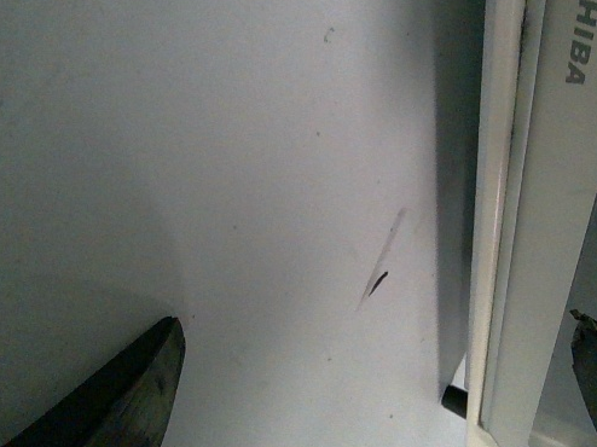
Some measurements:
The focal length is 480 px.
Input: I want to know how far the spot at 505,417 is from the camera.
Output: 10 inches
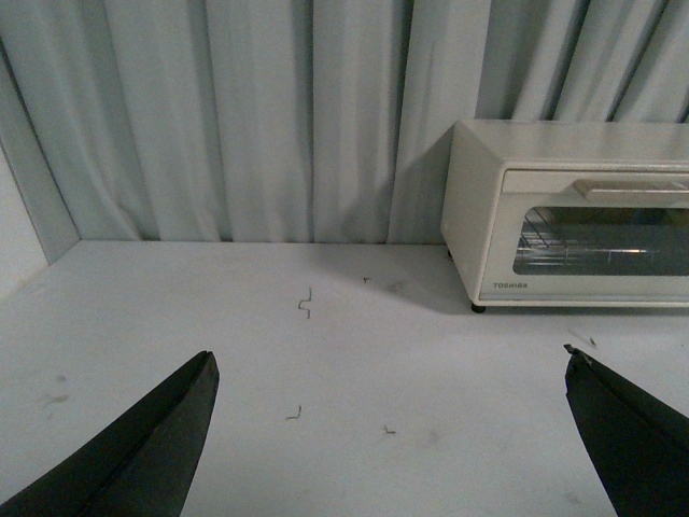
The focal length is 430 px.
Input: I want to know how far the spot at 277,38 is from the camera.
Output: 20 inches
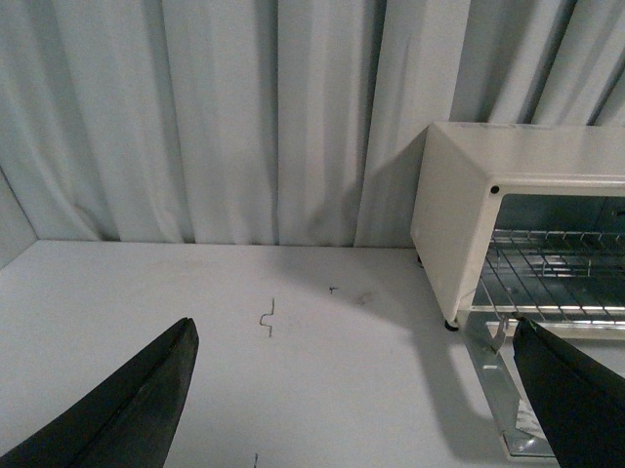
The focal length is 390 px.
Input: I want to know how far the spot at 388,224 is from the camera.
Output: 23 inches
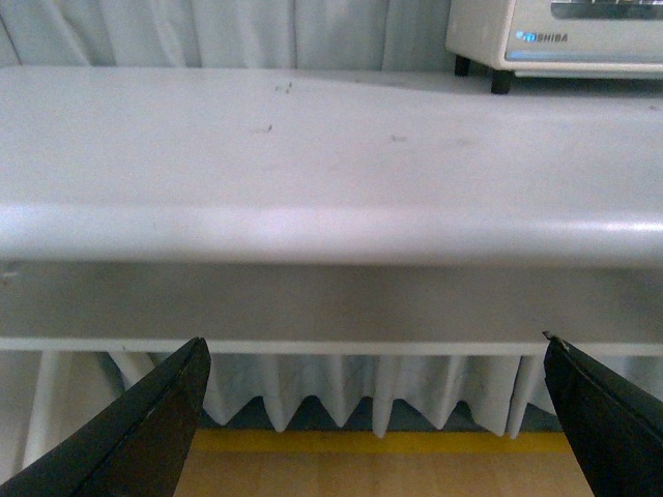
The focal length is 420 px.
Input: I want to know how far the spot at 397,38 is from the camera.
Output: 22 inches
